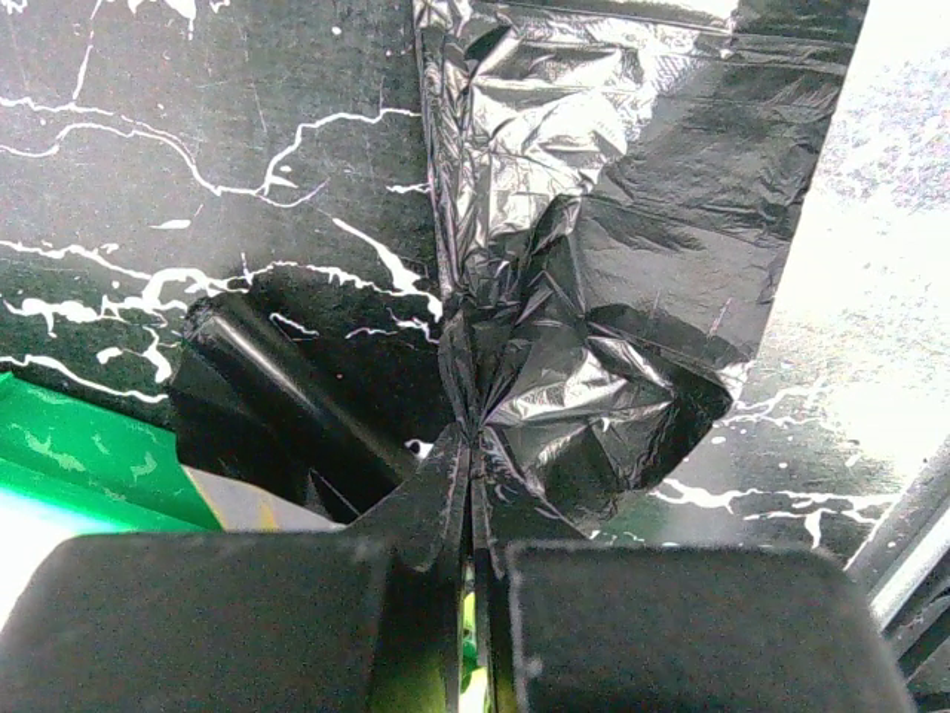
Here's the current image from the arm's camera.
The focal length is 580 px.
The side of the gripper that the bag at <594, 282> is on is the right.
The bag at <594, 282> sits 0.190 metres from the camera.
